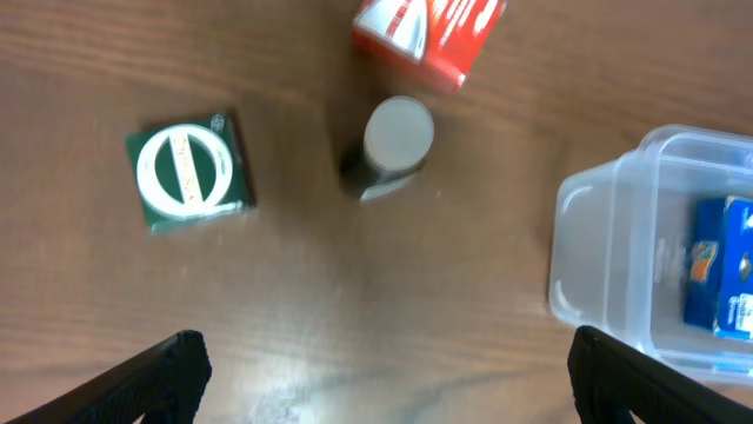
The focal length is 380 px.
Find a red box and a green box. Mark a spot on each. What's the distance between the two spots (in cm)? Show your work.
Red box: at (427, 34), depth ≈ 25.9 cm
Green box: at (186, 159), depth ≈ 23.7 cm
Offset in the image plane ≈ 17.7 cm
Depth offset = 25.9 − 23.7 = 2.2 cm
Straight-line distance = √(offset in the image plane² + depth offset²) = √(17.7² + 2.2²) = 17.8 cm
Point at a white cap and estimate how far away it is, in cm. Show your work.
Pixel: (398, 137)
Edge pixels: (382, 169), (416, 100)
Size in the image = √((416 − 382)² + (169 − 100)²) = 77 px
Real size ≈ 3.4 cm
Distance from the camera = focal length × real size / size in the image = 380 × 3.4 / 77 = 16.8 cm
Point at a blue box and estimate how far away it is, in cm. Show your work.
Pixel: (720, 280)
Edge pixels: (718, 198), (718, 336)
Size in the image = 336 − 198 = 138 px
Real size ≈ 10.3 cm
Distance from the camera = focal length × real size / size in the image = 380 × 10.3 / 138 = 28.4 cm
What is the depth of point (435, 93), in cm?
29.1
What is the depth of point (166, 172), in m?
0.23
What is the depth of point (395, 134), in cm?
17.1
